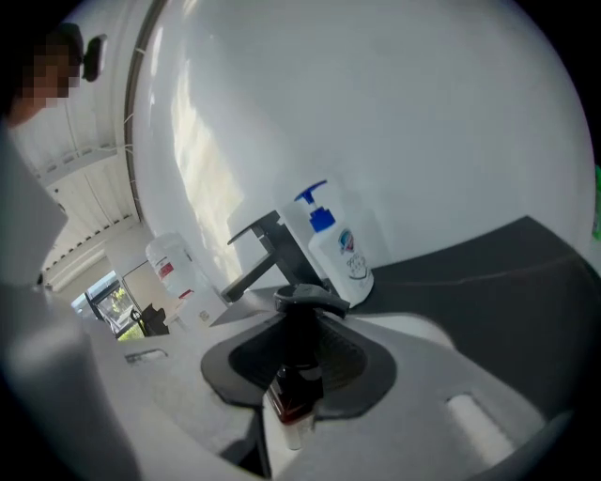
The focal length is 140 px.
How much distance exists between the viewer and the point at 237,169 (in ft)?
0.990

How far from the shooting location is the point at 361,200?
210mm

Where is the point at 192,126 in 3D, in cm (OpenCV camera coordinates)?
(-33.4, -35.1, 30.5)

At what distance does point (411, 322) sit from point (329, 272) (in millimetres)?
118

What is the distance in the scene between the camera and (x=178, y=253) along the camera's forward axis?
0.784 meters

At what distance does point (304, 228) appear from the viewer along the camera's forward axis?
28.8 centimetres

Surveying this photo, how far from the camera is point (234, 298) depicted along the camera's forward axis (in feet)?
0.592

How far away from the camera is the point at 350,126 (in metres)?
0.166

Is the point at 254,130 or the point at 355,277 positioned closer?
the point at 355,277

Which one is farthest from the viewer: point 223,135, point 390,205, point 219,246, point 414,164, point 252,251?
point 219,246

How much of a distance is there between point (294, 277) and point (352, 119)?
0.875 feet

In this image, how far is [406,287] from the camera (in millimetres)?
159

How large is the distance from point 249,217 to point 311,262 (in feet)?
0.643

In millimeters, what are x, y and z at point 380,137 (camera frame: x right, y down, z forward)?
(111, -141, 155)

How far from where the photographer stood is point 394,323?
13.6 centimetres

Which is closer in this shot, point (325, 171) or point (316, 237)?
point (316, 237)

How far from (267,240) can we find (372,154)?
20.7 centimetres

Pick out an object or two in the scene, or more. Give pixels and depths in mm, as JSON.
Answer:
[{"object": "dark pump bottle", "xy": [299, 350], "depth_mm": 98}]
